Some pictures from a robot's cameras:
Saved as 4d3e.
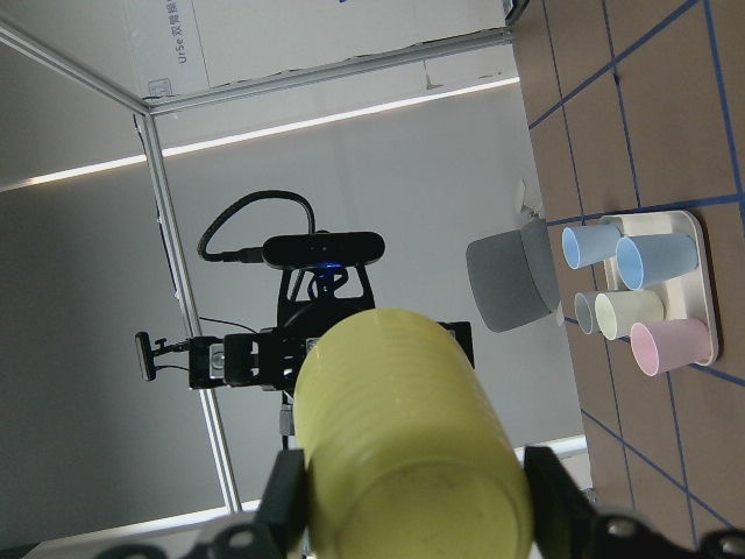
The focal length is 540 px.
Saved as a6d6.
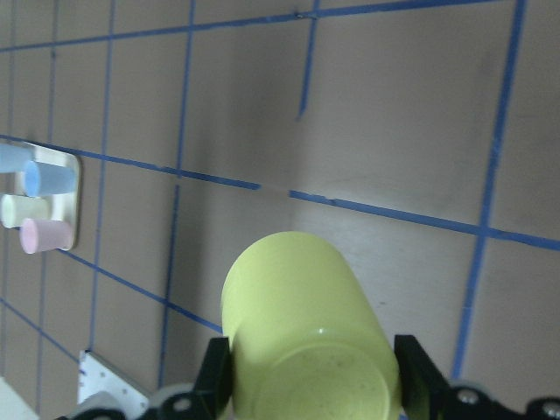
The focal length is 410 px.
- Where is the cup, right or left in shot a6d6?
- left
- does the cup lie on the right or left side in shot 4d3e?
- right
